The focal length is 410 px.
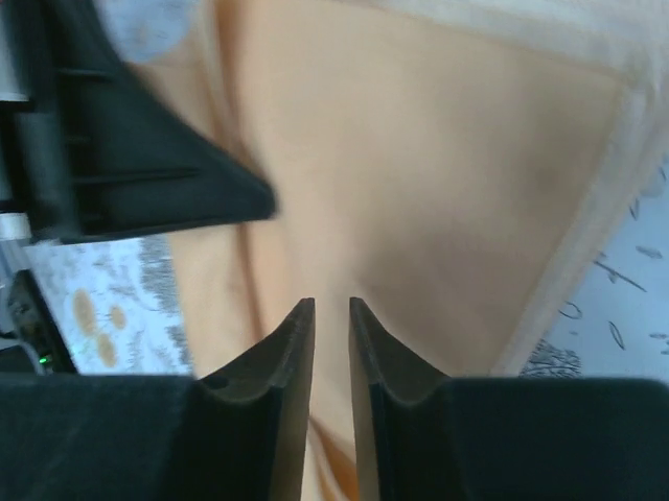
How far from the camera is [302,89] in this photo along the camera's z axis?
0.586ft

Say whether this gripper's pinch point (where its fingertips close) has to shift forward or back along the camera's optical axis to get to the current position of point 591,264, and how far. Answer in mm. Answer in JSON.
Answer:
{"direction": "back", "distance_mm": 24}

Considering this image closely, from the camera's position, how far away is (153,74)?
23.1cm

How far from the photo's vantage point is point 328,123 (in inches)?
6.83

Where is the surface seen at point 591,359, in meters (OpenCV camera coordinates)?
(0.081, 0.033, 0.129)

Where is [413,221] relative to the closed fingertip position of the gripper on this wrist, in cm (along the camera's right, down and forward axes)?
(3.1, -3.2, 0.8)

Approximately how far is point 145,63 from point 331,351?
0.20 metres

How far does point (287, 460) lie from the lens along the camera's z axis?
67 mm

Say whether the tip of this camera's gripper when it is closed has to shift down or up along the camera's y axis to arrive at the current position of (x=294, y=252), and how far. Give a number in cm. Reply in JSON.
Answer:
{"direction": "up", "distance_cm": 2.1}

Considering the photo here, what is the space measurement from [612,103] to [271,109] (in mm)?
134

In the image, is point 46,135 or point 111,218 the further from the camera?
point 111,218

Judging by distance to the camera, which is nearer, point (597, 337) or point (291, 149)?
point (597, 337)

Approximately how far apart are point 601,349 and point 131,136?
7.29 inches

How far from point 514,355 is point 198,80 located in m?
0.20

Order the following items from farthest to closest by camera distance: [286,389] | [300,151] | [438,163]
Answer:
[300,151] > [438,163] > [286,389]

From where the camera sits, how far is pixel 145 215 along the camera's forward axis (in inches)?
6.78

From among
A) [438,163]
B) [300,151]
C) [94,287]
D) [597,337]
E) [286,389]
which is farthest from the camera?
[94,287]

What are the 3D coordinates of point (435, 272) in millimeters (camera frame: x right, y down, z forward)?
(38, 7, 155)

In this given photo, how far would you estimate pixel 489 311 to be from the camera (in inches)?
5.71

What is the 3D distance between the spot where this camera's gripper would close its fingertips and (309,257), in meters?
0.04

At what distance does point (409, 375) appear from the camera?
80mm

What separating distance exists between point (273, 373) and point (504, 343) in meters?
0.10

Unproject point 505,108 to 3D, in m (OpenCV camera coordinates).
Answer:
(0.056, -0.048, 0.133)

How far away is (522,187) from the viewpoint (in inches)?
5.26

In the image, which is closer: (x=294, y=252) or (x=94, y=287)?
(x=294, y=252)

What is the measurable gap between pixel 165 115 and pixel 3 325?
0.39m

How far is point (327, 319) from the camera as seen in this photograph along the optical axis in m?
0.19
